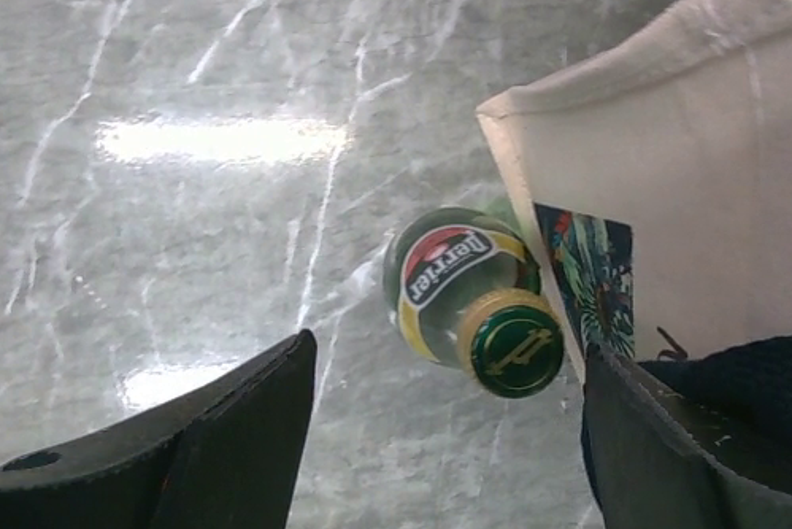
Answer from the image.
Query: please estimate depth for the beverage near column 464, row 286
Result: 202 millimetres
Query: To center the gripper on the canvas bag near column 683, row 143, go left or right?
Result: right
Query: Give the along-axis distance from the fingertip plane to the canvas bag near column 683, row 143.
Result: 29 millimetres
